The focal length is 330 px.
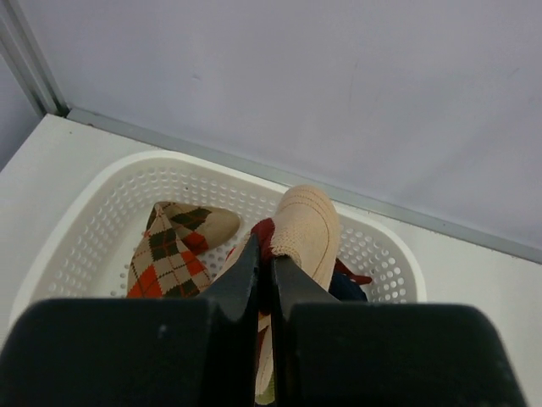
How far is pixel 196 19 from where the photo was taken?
32.0 centimetres

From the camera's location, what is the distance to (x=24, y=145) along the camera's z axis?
42.1 cm

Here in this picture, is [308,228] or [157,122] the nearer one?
[308,228]

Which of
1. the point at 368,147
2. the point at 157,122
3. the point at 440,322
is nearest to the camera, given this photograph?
the point at 440,322

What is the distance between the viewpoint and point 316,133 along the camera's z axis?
1.361 feet

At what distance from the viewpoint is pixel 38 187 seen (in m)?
0.399

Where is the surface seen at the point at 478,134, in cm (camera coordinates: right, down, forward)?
(22.7, -7.8, 36.1)

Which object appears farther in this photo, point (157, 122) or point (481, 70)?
point (157, 122)

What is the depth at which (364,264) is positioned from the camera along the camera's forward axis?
0.401 meters

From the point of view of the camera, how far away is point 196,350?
32 mm

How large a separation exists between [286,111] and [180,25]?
0.472 feet

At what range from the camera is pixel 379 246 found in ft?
1.220

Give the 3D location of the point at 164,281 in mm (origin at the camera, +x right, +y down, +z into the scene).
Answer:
(-92, 65, 284)

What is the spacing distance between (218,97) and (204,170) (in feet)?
0.332

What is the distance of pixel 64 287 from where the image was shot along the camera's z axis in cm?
30.7

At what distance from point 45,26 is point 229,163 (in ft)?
0.859

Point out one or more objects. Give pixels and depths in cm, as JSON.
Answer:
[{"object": "basket", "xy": [94, 213], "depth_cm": 32.6}, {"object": "tan sock", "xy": [306, 230], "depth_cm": 13.8}]

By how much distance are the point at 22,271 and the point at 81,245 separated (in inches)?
3.64
